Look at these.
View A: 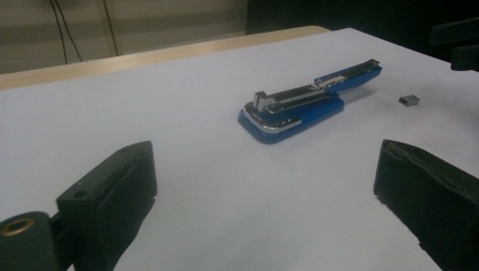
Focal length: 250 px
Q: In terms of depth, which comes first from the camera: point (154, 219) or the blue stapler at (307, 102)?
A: I'd say point (154, 219).
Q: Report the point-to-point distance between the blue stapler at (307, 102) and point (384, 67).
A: My estimate is 24.5 cm.
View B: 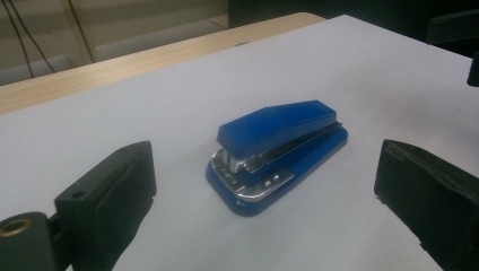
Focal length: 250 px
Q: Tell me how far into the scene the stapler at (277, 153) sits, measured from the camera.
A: Depth: 18.5 cm.
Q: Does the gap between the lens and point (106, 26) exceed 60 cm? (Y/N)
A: Y.
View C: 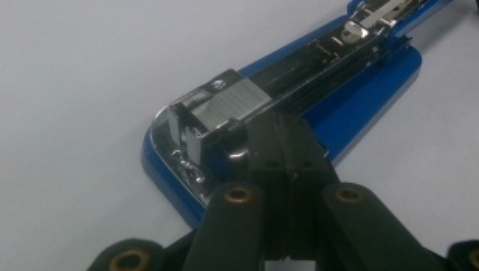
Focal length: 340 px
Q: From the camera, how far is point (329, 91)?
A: Somewhere near 12.4 cm.
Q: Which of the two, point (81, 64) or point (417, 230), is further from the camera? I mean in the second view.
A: Point (81, 64) is further away.
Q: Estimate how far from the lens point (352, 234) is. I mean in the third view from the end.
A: 18.0 cm.
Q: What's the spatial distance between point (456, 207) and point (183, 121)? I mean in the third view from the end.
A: 23.6 cm or so.
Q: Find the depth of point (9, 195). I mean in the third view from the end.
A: 18.2 cm, roughly.
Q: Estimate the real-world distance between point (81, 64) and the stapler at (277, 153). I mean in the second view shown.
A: roughly 140.6 cm
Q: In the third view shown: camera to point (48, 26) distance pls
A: 17.0 cm from the camera.
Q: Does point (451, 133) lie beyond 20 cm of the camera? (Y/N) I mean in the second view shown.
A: Y.
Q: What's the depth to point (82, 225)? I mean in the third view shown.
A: Roughly 11.5 cm from the viewpoint.
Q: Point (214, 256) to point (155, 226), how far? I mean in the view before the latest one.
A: approx 4.6 cm
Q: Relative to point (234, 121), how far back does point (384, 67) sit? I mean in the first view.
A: 15.0 cm behind.
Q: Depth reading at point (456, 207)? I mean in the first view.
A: Approximately 6.2 cm.
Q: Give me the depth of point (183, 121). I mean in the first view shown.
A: About 26.5 cm from the camera.
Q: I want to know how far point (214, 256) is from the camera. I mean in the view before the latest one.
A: The depth is 15.4 cm.
